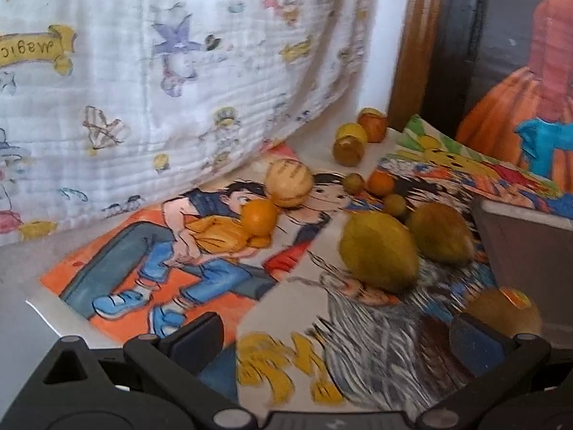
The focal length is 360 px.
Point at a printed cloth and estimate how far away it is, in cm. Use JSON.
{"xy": [138, 45], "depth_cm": 19.0}
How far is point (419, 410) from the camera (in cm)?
16.4
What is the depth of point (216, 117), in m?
0.288
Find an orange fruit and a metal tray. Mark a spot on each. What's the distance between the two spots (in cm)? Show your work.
Orange fruit: at (260, 213), depth ≈ 30.4 cm
Metal tray: at (553, 259), depth ≈ 37.6 cm
Offset in the image plane ≈ 33.4 cm
Depth offset = 37.6 − 30.4 = 7.2 cm
Straight-line distance = √(offset in the image plane² + depth offset²) = √(33.4² + 7.2²) = 34.2 cm
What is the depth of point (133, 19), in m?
0.177
